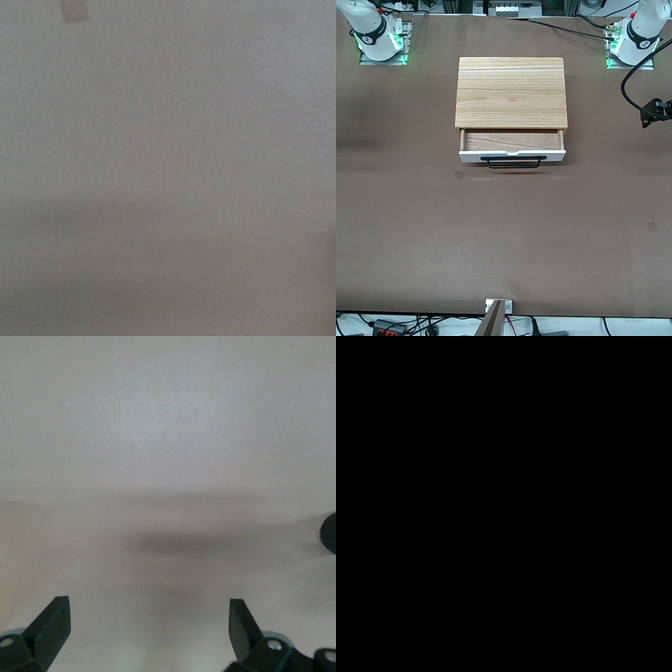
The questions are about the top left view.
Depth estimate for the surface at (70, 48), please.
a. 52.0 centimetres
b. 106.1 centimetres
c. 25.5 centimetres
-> a
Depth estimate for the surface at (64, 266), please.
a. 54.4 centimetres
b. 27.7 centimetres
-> a
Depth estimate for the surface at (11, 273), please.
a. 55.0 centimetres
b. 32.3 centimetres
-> a
